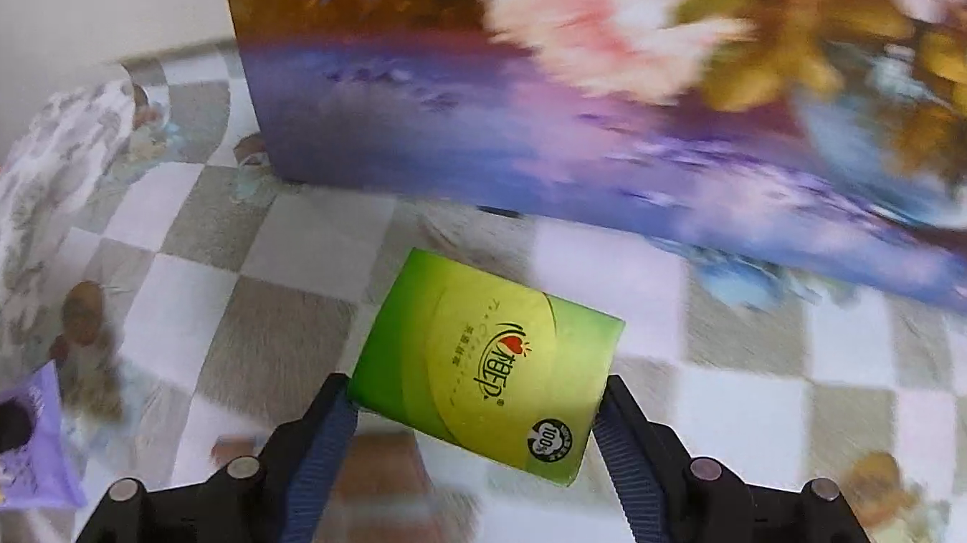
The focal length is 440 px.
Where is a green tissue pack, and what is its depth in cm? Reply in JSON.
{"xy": [498, 368], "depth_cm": 10.7}
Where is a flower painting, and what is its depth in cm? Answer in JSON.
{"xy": [725, 6], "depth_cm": 10.7}
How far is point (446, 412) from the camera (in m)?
0.104
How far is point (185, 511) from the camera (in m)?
0.060
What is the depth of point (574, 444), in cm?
9.8
